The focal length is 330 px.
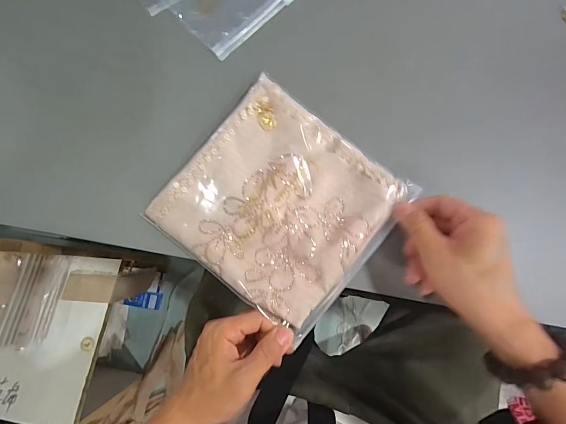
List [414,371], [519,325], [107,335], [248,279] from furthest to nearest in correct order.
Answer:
[107,335], [414,371], [248,279], [519,325]

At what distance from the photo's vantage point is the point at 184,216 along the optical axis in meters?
0.33

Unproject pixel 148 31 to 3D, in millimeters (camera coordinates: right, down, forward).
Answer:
(-159, -214, 396)

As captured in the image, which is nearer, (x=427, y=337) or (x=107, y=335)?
(x=427, y=337)

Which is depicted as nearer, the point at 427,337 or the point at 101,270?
the point at 427,337

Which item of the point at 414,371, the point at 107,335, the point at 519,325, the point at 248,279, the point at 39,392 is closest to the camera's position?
the point at 519,325

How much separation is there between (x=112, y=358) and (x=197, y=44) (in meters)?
0.89

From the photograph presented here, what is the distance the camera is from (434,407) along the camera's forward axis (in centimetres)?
40.5

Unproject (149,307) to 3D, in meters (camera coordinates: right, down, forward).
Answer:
(-0.385, 0.274, 0.963)

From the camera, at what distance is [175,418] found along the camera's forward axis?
0.28 meters

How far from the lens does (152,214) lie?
0.33 m

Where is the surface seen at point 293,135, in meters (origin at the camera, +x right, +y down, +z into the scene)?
(0.010, -0.077, 0.337)

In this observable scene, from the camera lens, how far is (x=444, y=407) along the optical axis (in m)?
0.40

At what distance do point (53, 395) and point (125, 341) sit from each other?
338 millimetres

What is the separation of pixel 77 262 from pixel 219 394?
1.893 feet

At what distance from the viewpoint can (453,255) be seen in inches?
10.78

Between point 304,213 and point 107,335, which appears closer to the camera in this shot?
point 304,213

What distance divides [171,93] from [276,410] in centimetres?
40.4

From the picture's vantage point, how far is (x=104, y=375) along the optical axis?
0.93 meters

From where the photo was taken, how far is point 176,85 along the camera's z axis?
1.379 ft

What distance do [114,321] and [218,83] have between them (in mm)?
807

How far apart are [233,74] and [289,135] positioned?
0.15 meters

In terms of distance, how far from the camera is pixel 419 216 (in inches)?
11.90
